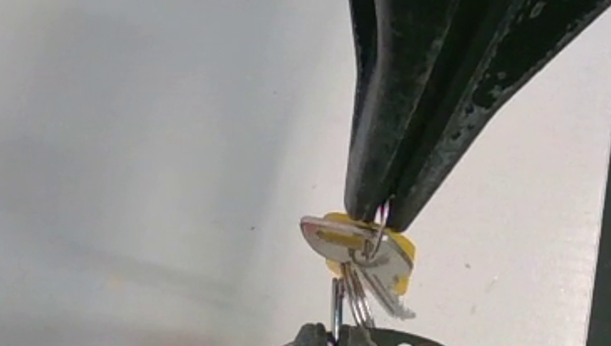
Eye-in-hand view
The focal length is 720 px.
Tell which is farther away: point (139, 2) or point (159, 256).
point (139, 2)

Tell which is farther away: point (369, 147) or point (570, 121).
point (570, 121)

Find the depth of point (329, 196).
around 25.9 centimetres

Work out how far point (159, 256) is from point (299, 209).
around 5.2 centimetres

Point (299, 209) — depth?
around 25.8 centimetres

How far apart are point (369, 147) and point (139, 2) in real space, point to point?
around 19.8 centimetres

